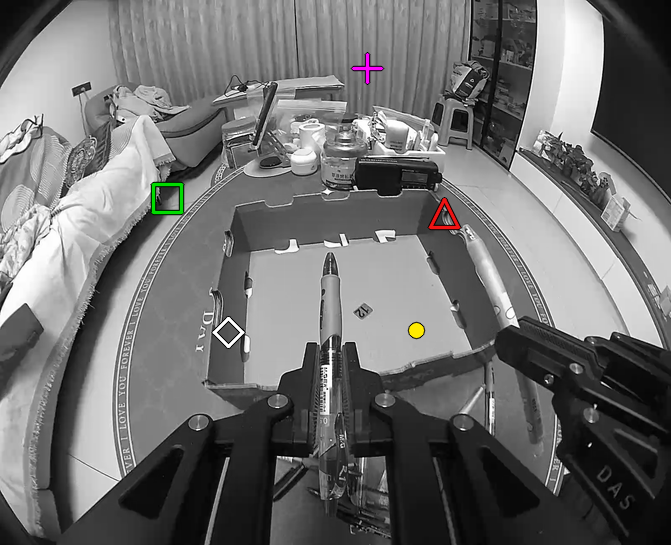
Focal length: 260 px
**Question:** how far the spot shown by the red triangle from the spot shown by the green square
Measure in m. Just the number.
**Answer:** 1.708

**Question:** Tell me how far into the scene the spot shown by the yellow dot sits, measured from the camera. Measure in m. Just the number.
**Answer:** 0.293

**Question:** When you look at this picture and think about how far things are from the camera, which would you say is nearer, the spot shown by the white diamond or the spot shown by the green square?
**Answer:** spot shown by the white diamond

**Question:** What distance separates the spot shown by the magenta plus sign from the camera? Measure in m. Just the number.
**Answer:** 1.634

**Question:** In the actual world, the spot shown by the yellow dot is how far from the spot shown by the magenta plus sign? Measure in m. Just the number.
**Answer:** 2.383

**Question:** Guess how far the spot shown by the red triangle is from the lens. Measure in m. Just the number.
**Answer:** 0.311

